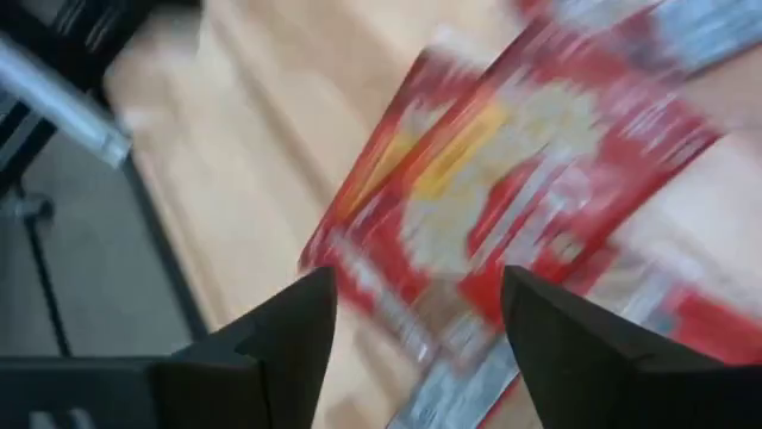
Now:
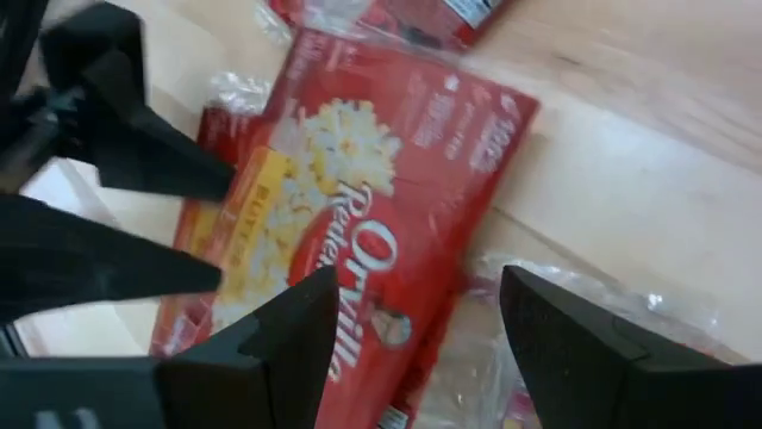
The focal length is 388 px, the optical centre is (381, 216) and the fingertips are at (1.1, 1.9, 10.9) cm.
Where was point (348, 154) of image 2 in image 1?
[563, 124]
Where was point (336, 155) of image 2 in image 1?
[553, 122]
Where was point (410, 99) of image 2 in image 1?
[626, 103]
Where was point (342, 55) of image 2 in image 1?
[575, 53]
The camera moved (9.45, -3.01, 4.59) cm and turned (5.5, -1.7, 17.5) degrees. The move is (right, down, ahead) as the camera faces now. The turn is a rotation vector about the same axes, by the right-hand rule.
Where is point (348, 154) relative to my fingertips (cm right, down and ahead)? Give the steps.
Same point in image 1: (563, 124)
Lens distortion: small
Corrected for the turn = (563, 124) rotated by (-5.5, 1.7, -17.5) degrees = (542, 110)
Parallax in x = 542 - 348 = 194 px
Pixels from centre = 542 - 381 = 161 px
Depth = (focal length * move right - pixels from centre * move ahead) / parallax = (388 * 9.45 - 161 * 4.59) / 194 = (3666.6 - 738.99) / 194 = 2927.61 / 194 = 15.1 cm
Right of the camera = (x - centre x) * depth / focal length = (348 - 381) * 15.1 / 388 = -1.3 cm
Down from the camera = (y - centre y) * depth / focal length = (154 - 216) * 15.1 / 388 = -2.4 cm
From the fingertips = (right, down, depth) - fingertips = (-1.3, -2.4, 15.1) - (1.1, 1.9, 10.9) = (-2.4, -4.3, 4.2) cm
Would the fingertips close on that exact spot? no
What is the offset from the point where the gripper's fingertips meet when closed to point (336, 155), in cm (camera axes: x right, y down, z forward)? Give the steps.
Same point in image 1: (553, 122)
Lens distortion: small
Corrected for the turn = (553, 122) rotated by (-5.5, 1.7, -17.5) degrees = (532, 111)
Parallax in x = 532 - 336 = 196 px
Pixels from centre = 532 - 381 = 151 px
Depth = (focal length * move right - pixels from centre * move ahead) / parallax = (388 * 9.45 - 151 * 4.59) / 196 = (3666.6 - 693.09) / 196 = 2973.51 / 196 = 15.2 cm
Right of the camera = (x - centre x) * depth / focal length = (336 - 381) * 15.2 / 388 = -1.8 cm
Down from the camera = (y - centre y) * depth / focal length = (155 - 216) * 15.2 / 388 = -2.4 cm
From the fingertips = (right, down, depth) - fingertips = (-1.8, -2.4, 15.2) - (1.1, 1.9, 10.9) = (-2.9, -4.3, 4.3) cm
Would the fingertips close on that exact spot? no
